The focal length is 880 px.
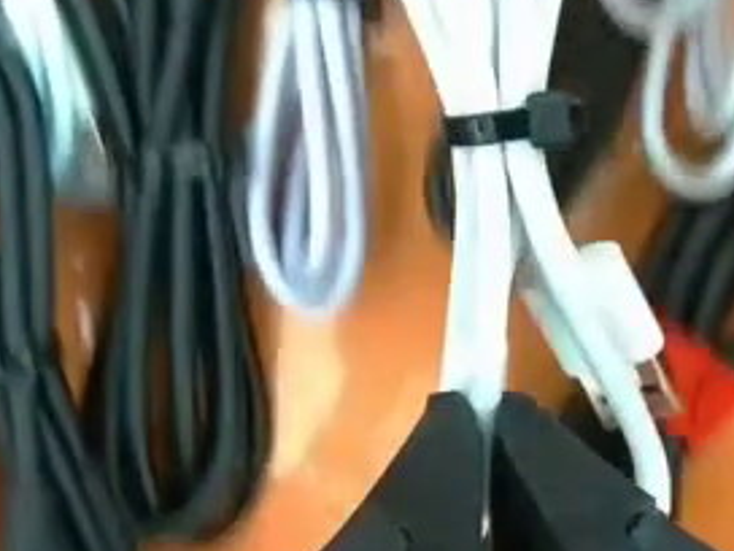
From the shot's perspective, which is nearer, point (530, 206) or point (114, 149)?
point (530, 206)

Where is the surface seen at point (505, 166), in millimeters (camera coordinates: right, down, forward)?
(17, -13, 107)

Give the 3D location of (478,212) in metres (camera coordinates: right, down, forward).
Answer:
(0.014, -0.008, 0.107)

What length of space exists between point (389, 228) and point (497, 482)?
0.071 metres

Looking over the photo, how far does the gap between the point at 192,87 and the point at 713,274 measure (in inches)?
3.48

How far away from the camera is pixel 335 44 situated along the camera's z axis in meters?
0.134

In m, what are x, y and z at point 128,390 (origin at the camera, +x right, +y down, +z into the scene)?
(-0.039, 0.019, 0.146)

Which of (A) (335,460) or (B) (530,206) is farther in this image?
(A) (335,460)

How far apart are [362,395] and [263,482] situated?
0.024m

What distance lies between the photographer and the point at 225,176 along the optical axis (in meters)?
0.142

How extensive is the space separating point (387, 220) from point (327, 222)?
0.053 feet

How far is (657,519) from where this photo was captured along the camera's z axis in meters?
0.072

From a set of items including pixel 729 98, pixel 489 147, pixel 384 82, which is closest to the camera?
pixel 489 147

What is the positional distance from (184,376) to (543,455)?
77 millimetres

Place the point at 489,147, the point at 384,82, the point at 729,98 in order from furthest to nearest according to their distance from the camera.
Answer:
the point at 384,82
the point at 729,98
the point at 489,147

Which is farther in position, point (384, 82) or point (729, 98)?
point (384, 82)

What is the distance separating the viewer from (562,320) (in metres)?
0.117

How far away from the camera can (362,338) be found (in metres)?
0.156

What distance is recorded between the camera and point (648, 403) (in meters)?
0.129

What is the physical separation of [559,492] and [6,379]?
9.4 centimetres

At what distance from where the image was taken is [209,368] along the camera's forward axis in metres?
0.149

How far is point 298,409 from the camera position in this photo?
0.519 feet

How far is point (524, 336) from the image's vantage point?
14.3 cm
